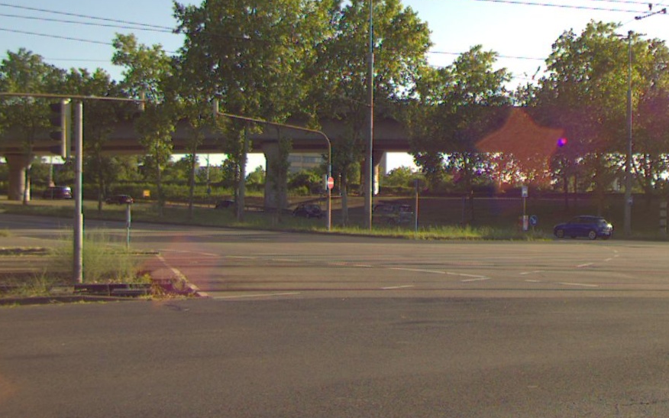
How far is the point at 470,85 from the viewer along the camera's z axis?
239 feet

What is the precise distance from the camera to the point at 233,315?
30.8 feet

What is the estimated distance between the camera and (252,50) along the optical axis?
44.1 meters

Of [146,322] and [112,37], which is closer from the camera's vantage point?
[146,322]

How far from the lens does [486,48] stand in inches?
2885

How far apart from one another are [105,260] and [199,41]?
30994 millimetres

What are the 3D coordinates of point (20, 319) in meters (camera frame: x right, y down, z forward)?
(-3.55, 1.20, 8.85)

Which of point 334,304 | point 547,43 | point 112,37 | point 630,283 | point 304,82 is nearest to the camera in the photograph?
point 334,304

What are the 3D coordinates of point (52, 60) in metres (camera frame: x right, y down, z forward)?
(-27.46, -13.95, 75.60)

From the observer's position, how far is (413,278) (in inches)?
578

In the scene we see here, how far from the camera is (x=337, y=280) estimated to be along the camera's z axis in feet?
46.0

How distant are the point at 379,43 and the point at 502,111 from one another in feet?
97.9

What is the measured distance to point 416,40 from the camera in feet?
160

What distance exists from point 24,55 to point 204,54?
3486 centimetres

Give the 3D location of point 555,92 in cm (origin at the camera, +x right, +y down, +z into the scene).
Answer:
(2106, -1066, 6989)

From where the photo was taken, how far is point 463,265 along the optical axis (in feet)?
57.8

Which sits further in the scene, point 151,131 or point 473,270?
point 151,131

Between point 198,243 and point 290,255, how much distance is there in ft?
18.9

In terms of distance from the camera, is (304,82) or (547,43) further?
(547,43)

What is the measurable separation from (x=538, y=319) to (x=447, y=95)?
6372 cm

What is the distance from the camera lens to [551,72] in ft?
220

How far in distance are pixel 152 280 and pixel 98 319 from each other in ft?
17.3

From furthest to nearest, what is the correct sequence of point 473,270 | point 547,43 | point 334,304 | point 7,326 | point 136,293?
point 547,43, point 473,270, point 136,293, point 334,304, point 7,326
